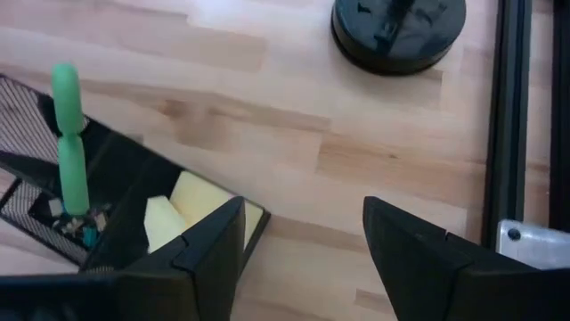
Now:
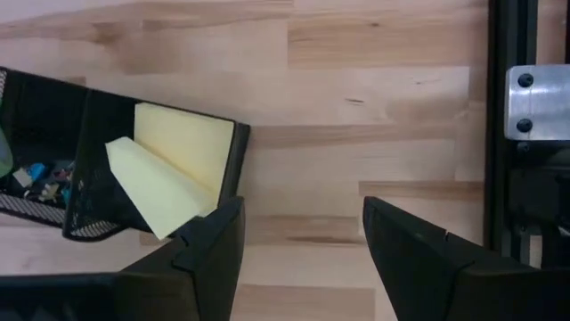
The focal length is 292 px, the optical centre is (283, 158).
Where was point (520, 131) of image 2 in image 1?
hidden
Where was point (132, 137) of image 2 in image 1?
[168, 197]
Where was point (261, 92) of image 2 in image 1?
[287, 186]
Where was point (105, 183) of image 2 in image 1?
[131, 234]
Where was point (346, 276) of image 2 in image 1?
out of view
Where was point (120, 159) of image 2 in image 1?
[154, 213]
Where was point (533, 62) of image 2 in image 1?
[521, 220]
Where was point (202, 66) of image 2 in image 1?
[244, 153]
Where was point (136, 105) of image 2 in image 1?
[182, 172]
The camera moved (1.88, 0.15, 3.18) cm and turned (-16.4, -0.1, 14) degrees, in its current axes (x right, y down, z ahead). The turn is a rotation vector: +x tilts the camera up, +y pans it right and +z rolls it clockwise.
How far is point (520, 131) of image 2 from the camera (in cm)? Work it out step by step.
Match in image 1: hidden, so can't triangulate
Estimated depth ≈ 19.5 cm
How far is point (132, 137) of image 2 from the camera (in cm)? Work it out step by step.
Match in image 1: (168, 197)
Lens distortion: small
Corrected for the turn = (168, 197) rotated by (16.4, 0.1, -14) degrees = (172, 140)
Shift in x = 172 - 132 = 40 px
Pixels from centre = 172 - 283 = -111 px
Depth = (focal length × move right - pixels from centre × move ahead) / shift = (292 × 1.88 - (-111) × 3.18) / 40 = (548.96 - (-352.98)) / 40 = 901.94 / 40 = 22.5 cm
